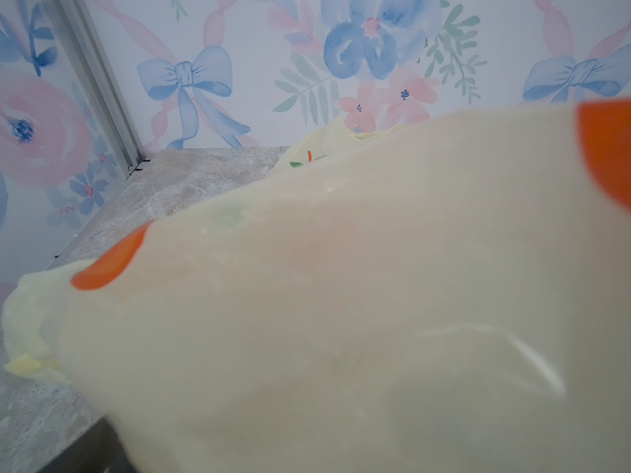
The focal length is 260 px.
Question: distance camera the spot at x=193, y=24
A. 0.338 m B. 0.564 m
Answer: A

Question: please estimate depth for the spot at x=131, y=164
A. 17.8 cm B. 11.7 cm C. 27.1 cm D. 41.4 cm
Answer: D

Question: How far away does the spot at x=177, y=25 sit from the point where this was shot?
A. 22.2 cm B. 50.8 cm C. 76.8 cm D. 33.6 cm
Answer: D

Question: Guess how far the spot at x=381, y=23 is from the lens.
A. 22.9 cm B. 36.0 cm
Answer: B

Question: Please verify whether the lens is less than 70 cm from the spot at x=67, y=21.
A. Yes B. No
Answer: A

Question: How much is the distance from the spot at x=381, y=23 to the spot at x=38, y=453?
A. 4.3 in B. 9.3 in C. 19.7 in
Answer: C

